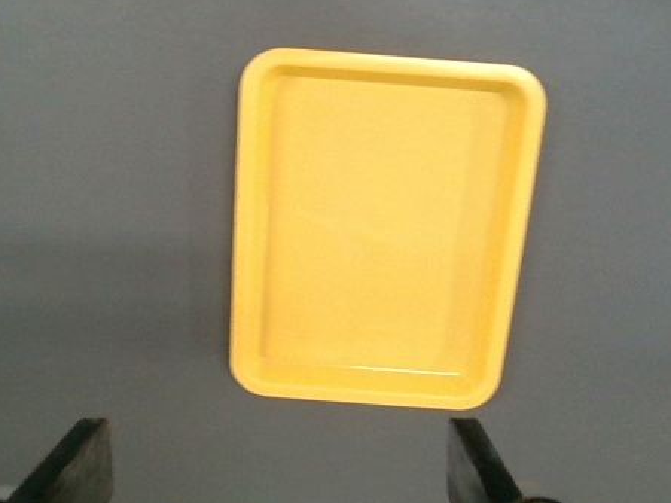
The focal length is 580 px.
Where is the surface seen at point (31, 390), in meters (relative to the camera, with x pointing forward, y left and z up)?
(0.603, 0.326, -0.150)

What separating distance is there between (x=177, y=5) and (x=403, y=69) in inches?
8.23

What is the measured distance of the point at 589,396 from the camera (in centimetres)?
61.5

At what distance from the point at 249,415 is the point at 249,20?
398 millimetres

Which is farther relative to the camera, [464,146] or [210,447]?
[210,447]

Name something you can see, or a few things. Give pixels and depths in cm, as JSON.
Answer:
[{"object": "yellow tray", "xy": [384, 226], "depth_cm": 55.7}]

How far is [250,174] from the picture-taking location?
516mm

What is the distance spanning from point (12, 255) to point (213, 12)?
31.2 centimetres

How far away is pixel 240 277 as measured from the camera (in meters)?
0.546

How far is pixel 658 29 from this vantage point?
0.515 metres

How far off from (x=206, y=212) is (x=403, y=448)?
329 mm

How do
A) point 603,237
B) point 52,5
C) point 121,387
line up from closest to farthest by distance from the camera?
point 52,5, point 603,237, point 121,387

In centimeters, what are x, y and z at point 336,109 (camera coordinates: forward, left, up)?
(52.6, -0.1, 13.0)

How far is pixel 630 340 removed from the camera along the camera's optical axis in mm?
598

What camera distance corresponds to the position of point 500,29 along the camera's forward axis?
0.512m

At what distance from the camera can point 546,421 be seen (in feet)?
2.043

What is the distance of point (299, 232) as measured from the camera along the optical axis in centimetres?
55.8

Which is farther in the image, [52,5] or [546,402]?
[546,402]
